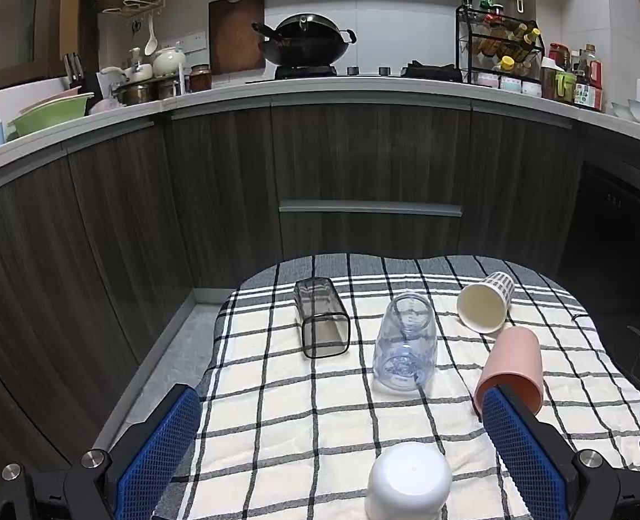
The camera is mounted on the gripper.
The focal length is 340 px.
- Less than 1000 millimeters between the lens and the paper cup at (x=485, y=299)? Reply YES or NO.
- YES
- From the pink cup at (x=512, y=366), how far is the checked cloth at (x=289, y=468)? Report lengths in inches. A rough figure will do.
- 9 inches
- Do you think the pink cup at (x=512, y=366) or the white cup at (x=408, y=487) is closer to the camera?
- The white cup
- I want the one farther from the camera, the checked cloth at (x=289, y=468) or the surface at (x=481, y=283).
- The surface at (x=481, y=283)
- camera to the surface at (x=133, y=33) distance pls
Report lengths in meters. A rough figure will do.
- 1.24 meters
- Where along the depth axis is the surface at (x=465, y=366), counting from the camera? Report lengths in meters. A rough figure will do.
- 0.38 meters
